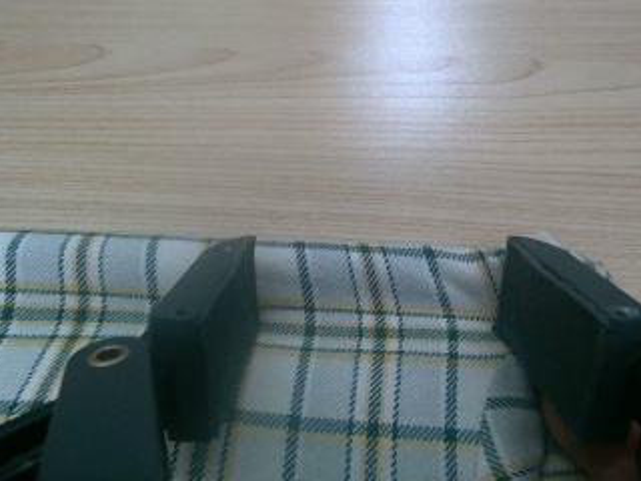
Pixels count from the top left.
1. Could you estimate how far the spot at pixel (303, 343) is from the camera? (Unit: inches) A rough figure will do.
approximately 4 inches
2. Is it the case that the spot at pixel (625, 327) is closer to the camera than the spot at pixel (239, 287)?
yes
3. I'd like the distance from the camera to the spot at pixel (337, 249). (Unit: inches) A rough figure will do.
approximately 4 inches
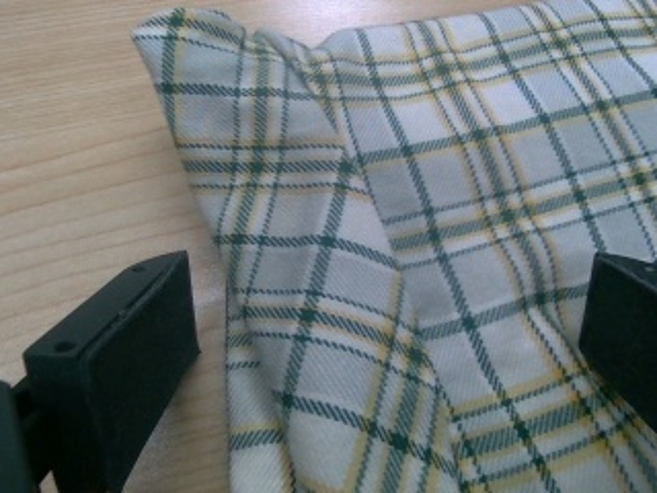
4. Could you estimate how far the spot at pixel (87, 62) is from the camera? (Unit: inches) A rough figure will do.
approximately 6 inches
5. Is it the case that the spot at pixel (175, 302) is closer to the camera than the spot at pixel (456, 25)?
yes
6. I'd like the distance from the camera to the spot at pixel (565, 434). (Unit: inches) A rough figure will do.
approximately 3 inches
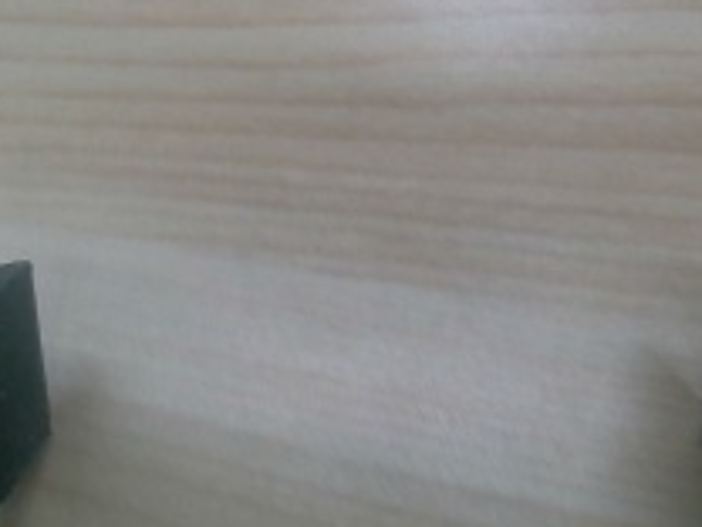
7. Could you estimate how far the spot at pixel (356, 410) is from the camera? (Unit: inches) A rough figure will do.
approximately 4 inches
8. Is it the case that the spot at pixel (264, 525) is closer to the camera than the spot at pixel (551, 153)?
yes
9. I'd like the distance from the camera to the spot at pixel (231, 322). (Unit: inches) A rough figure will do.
approximately 4 inches
